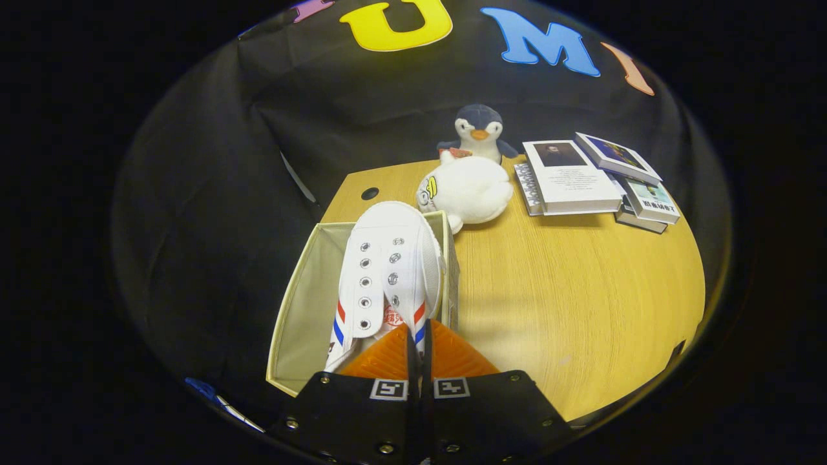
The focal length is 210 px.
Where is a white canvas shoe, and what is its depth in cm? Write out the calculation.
Pixel: (391, 265)
Edge pixels: (339, 282), (439, 299)
Span in pixels = sqrt((439 - 339)^2 + (299 - 282)^2) = 101 px
Physical span ≈ 7.6 cm
Depth = focal length * physical span / span in pixels = 210 * 7.6 / 101 = 15.8 cm
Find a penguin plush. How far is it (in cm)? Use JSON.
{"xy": [478, 123], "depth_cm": 35.4}
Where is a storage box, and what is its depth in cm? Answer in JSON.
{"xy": [300, 343], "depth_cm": 20.6}
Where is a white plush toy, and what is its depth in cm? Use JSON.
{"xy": [466, 189], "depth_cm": 35.8}
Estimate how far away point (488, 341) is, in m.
0.289
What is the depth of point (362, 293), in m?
0.143
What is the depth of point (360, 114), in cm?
56.2
